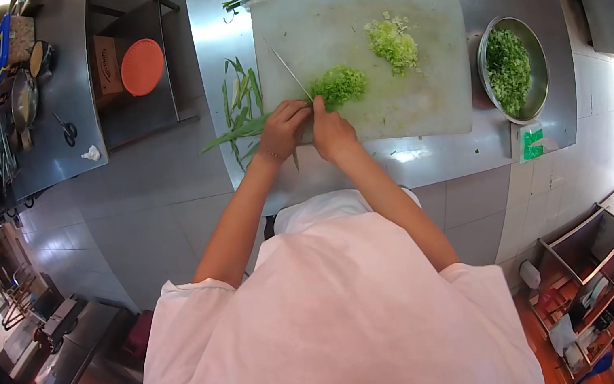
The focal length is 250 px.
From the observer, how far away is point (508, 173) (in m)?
1.469

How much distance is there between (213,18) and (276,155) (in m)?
0.349

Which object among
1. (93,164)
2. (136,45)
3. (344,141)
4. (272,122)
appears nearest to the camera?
(344,141)

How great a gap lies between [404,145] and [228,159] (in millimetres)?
402

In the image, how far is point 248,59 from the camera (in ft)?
1.500

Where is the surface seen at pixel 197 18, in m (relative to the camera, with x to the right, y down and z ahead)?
(-0.247, -0.386, 0.419)

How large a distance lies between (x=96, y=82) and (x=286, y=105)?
1.159 metres

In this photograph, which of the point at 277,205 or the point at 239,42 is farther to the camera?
the point at 277,205

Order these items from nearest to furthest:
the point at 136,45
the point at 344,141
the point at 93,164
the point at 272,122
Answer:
the point at 344,141 < the point at 272,122 < the point at 93,164 < the point at 136,45

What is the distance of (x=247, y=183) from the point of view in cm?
43.7

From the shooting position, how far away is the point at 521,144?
46.0 centimetres

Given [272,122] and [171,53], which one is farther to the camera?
[171,53]

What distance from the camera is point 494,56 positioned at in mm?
390

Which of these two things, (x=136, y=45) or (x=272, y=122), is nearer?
(x=272, y=122)

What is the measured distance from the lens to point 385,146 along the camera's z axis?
0.528 metres

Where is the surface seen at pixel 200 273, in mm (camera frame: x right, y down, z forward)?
(-168, 132, 356)

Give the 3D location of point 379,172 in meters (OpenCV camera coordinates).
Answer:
(0.112, -0.028, 0.371)

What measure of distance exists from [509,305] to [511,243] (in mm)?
2300

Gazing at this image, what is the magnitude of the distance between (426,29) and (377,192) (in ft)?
1.240

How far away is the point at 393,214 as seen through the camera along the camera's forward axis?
353mm

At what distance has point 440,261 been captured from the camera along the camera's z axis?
32.0 cm

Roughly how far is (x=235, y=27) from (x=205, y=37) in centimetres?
7.5

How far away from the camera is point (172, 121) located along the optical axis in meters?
1.166
